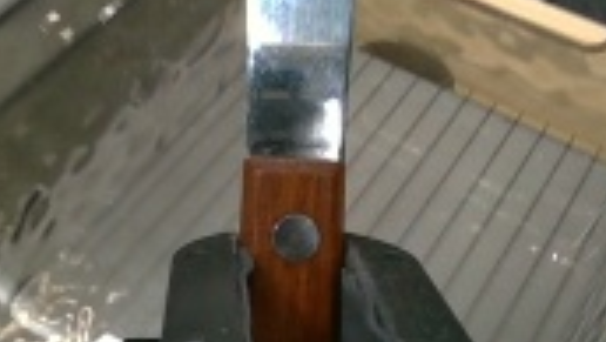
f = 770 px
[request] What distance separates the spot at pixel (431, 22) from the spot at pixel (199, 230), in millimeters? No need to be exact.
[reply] Best guess: 122 mm.
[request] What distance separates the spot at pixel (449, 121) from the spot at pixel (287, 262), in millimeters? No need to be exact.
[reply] Best guess: 222 mm.
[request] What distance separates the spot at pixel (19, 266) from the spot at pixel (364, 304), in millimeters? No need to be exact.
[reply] Best guess: 176 mm.
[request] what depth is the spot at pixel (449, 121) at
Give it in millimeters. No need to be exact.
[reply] Approximately 302 mm.
